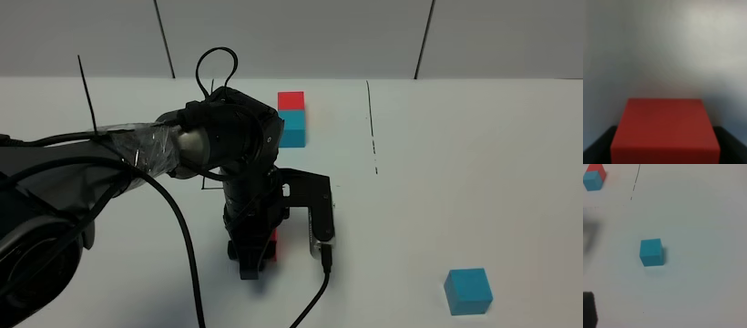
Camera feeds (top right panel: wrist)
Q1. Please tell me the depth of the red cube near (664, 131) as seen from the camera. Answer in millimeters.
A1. 80 mm.

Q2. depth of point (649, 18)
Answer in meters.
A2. 0.088 m.

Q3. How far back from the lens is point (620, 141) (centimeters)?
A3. 7.3 cm.

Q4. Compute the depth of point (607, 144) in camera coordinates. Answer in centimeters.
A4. 8.0 cm.

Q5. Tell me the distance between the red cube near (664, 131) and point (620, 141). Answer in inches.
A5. 0.8 in.

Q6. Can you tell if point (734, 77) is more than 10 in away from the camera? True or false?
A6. False.

